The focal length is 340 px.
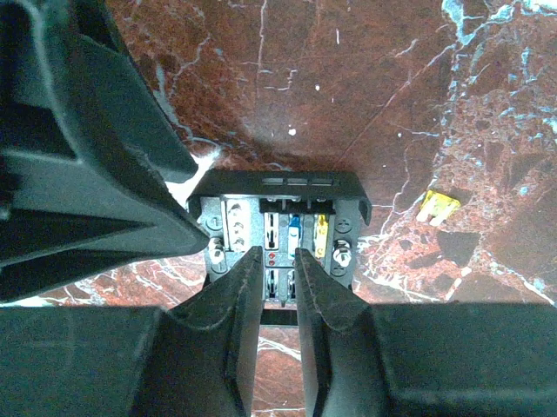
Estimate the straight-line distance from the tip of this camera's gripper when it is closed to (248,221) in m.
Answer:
0.03

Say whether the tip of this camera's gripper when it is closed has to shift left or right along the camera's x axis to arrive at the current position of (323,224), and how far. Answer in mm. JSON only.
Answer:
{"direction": "right", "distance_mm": 27}

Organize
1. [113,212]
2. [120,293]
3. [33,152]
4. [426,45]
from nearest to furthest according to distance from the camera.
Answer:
[33,152] → [113,212] → [426,45] → [120,293]

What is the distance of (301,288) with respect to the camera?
0.315 ft

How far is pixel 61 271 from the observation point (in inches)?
4.52

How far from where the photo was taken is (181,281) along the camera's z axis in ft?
0.73

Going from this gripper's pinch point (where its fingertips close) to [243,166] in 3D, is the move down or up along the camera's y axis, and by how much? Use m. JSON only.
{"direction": "up", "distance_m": 0.042}

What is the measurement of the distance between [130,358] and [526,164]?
0.687 ft

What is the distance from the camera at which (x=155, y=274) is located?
0.731ft

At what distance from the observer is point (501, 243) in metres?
0.20

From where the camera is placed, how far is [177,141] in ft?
0.48

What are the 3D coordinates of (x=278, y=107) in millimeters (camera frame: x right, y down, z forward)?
(-1, -52, 169)

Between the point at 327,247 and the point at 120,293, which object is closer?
the point at 327,247

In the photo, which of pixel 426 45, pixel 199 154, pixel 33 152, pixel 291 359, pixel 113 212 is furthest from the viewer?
pixel 291 359

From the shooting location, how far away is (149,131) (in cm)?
13.8

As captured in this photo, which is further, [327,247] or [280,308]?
[280,308]

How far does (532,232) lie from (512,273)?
0.03m

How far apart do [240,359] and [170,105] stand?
139mm

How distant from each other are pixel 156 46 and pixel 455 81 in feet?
0.47

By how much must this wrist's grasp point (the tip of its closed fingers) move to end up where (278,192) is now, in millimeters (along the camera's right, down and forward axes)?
(5, -27, 11)

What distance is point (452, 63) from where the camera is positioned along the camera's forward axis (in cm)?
15.7

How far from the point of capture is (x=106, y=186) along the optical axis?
94 millimetres

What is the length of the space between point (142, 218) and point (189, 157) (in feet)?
0.17

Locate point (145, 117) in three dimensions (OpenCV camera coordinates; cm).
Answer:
(-5.3, -3.6, 13.2)

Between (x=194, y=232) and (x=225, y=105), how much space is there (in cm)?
7.1

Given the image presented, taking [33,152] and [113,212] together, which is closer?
[33,152]

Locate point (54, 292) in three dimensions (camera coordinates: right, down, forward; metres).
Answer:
(-0.156, 0.056, 0.233)
